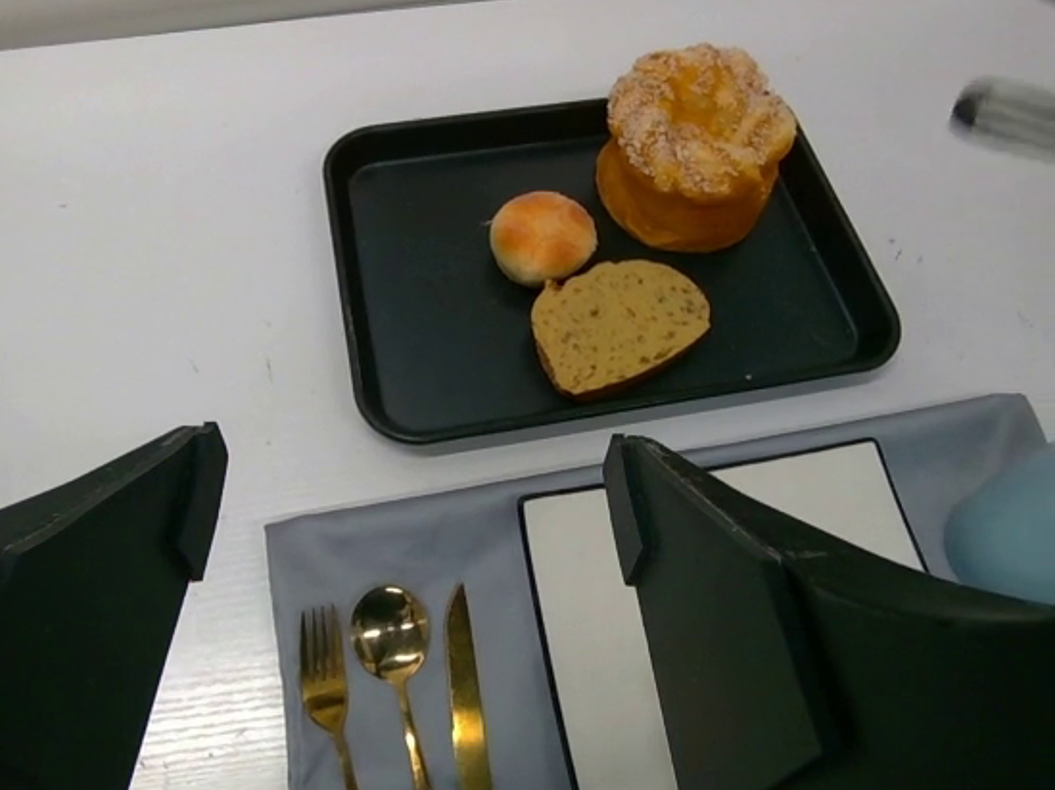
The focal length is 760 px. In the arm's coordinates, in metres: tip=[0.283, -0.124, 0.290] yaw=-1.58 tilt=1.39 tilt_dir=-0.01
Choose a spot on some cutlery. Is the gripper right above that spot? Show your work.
Cutlery: pixel (323, 679)
Spot straight below the gripper: (407, 652)
Gap right in the image ~ -0.042 m
Gap up in the image ~ -0.013 m
Image right, in the arm's axes = (cos(yaw), sin(yaw)) = (cos(-1.58), sin(-1.58)) = (-0.009, -1.000)
Image up, in the arm's axes = (-sin(yaw), cos(yaw)) = (1.000, -0.009)
Move = gap right * image right + gap up * image up = -0.042 * (-0.009, -1.000) + (-0.013) * (1.000, -0.009) = (-0.013, 0.042) m
Target = tip + move = (0.283, -0.124) + (-0.013, 0.042) = (0.270, -0.082) m
Distance to move = sqrt((-0.013)**2 + 0.042**2) = 0.044 m
Lined up (within 0.02 m)? 0.044 >= 0.02, so no
